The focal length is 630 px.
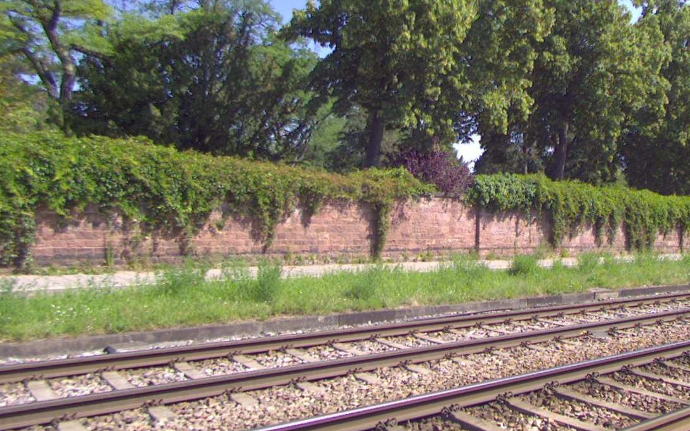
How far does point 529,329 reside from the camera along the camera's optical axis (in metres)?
8.96

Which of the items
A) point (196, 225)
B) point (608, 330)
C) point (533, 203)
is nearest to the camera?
point (608, 330)

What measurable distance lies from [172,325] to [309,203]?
926 centimetres

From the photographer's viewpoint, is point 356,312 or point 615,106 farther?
point 615,106

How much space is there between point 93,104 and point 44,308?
1900 cm

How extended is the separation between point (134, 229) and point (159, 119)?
13.5m

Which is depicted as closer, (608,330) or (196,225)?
(608,330)

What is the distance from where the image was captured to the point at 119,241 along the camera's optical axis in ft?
47.3

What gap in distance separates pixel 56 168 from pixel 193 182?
2.71 m

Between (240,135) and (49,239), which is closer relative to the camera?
(49,239)

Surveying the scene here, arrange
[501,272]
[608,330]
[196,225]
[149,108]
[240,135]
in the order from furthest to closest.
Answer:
1. [240,135]
2. [149,108]
3. [196,225]
4. [501,272]
5. [608,330]

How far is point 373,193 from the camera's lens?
706 inches

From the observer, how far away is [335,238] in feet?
57.6

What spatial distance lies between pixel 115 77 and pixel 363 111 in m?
9.05

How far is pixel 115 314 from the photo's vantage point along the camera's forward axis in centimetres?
805

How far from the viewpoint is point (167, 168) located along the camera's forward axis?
14719 millimetres

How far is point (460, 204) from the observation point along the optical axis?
20.3 meters

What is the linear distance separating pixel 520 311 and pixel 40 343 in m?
6.64

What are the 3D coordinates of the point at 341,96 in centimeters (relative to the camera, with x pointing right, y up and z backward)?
(-7, 405, -2251)

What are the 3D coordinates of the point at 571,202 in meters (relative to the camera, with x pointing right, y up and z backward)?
(8.70, 0.48, -23.30)

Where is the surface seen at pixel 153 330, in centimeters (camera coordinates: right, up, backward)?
(-219, -130, -773)

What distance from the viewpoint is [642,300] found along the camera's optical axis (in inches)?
464

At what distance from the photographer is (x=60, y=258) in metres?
13.7
